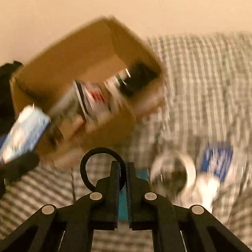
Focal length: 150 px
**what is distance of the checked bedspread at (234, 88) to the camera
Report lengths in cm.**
~30.6cm

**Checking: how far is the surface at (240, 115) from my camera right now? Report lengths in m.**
~0.278m

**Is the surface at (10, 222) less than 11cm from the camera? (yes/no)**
no

